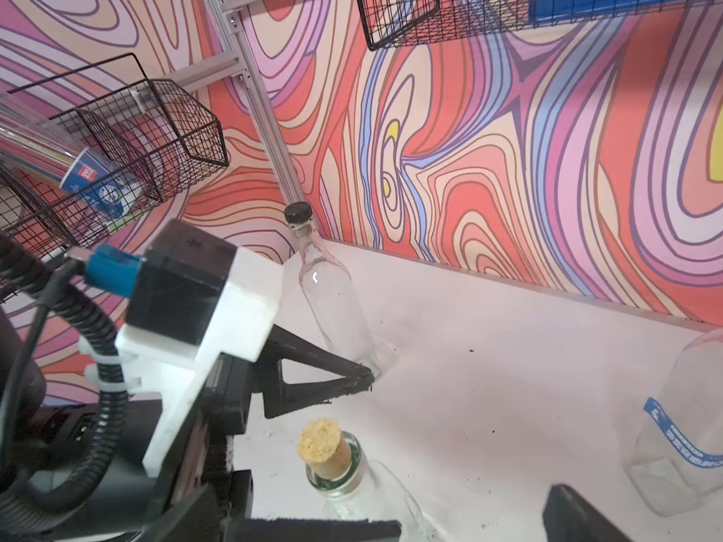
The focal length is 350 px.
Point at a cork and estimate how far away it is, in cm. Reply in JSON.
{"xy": [323, 449], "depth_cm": 17.0}
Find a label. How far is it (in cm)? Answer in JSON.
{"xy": [693, 455], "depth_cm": 26.9}
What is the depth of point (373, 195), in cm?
73.4
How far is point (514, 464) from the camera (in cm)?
40.8
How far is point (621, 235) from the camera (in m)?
0.500
